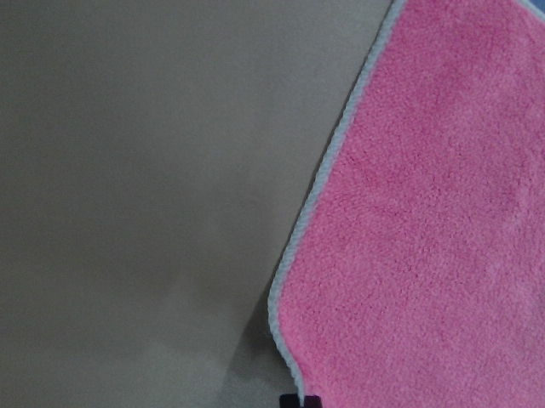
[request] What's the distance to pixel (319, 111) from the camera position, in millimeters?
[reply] 178 mm
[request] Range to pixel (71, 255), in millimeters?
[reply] 150 mm
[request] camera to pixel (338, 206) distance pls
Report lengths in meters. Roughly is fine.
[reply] 0.18 m
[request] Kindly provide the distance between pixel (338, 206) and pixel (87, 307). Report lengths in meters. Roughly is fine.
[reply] 0.11 m
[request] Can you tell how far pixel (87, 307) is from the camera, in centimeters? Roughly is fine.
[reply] 15 cm
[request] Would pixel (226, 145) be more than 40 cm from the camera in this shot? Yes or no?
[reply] no
